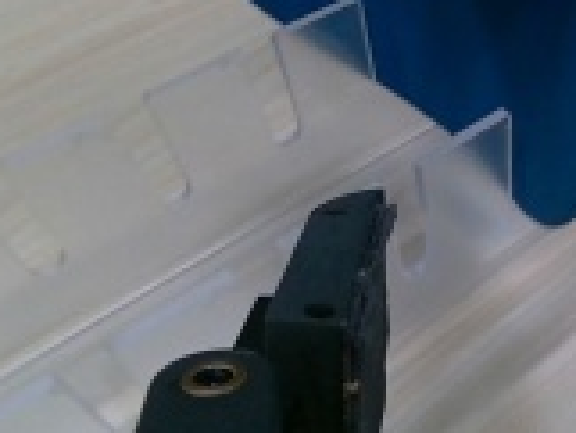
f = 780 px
| depth to the spot at pixel [202, 187] | 23.8 centimetres |
| 3D dist the spot at pixel [502, 266] to the spot at pixel [202, 187] | 9.4 centimetres |
| the spot at pixel [248, 184] distance from the spot at pixel [69, 184] | 5.5 centimetres |
